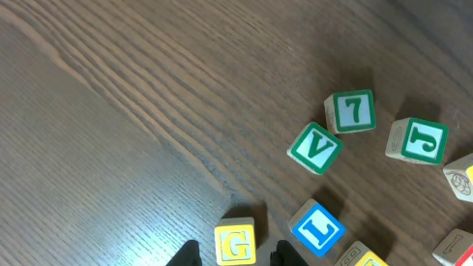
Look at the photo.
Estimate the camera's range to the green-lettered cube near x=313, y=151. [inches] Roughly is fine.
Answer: Estimated at 9 inches.
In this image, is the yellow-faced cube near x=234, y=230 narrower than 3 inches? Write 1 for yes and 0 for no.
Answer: 1
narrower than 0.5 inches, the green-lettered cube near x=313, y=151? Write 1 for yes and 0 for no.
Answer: 0
